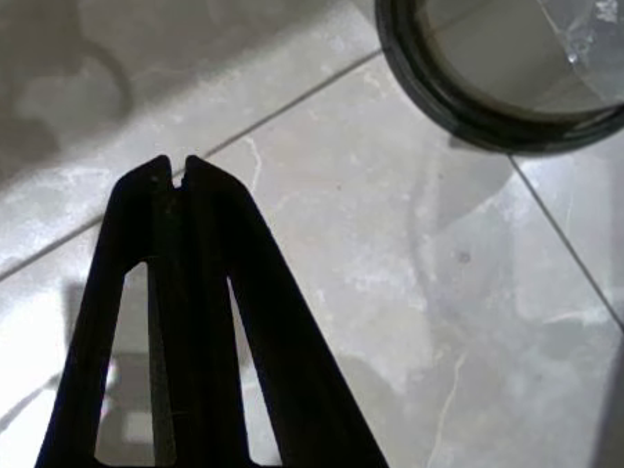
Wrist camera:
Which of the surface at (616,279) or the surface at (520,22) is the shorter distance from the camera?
Should be the surface at (520,22).
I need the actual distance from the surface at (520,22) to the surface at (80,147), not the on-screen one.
Somewhere around 32.2 centimeters.
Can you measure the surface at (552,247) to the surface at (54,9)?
Somewhere around 43.2 centimeters.
